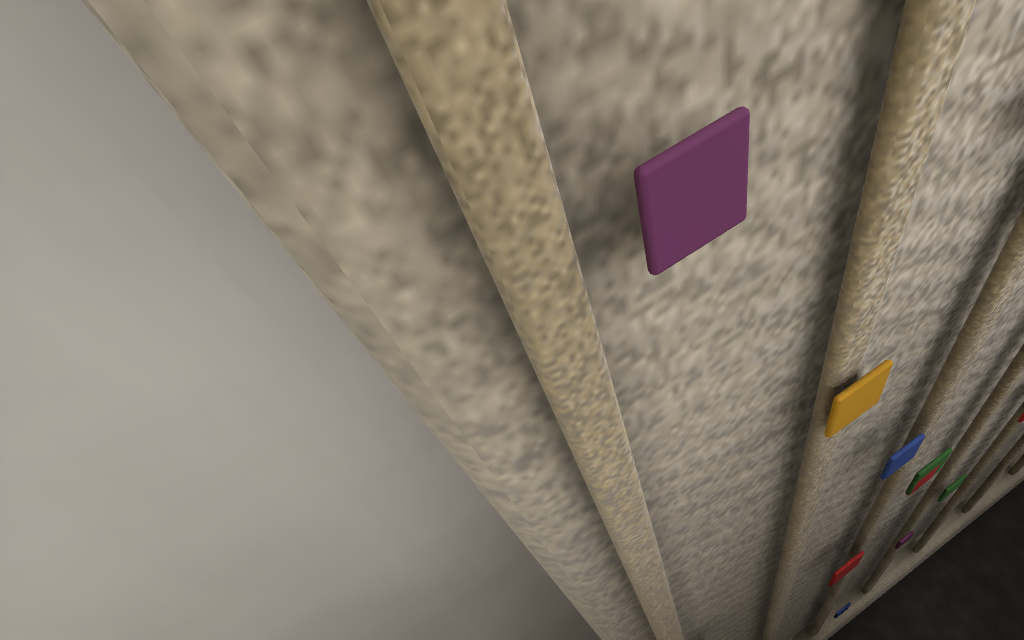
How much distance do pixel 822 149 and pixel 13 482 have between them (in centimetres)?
52.4

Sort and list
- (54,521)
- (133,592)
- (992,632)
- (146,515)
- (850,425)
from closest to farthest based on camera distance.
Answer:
(54,521)
(146,515)
(133,592)
(850,425)
(992,632)

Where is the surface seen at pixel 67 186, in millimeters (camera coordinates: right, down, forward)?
(-233, -70, 251)

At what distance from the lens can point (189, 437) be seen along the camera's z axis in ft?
1.18

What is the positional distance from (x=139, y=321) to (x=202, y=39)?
10.27 inches

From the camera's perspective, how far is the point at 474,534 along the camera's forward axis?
0.62 metres

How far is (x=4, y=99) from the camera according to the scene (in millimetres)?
224

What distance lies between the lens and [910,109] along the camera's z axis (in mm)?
200

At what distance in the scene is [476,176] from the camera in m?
0.13

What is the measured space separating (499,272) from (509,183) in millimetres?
29

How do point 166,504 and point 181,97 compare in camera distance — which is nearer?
point 181,97

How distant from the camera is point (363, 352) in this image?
0.39 meters

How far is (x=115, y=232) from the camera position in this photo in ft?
0.89

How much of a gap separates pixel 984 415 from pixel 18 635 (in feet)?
3.63

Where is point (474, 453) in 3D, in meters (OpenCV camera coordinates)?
(-0.019, 0.067, 0.240)

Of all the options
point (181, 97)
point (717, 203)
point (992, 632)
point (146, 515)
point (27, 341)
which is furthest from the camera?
point (992, 632)

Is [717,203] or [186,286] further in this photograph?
[186,286]

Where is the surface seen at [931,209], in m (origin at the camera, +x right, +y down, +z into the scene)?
(0.272, -0.072, 0.310)

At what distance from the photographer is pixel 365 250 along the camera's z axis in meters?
0.15

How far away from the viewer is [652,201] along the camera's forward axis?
0.479 feet

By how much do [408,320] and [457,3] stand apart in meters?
0.10

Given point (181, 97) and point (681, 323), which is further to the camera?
point (681, 323)

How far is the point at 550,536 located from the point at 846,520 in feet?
2.19
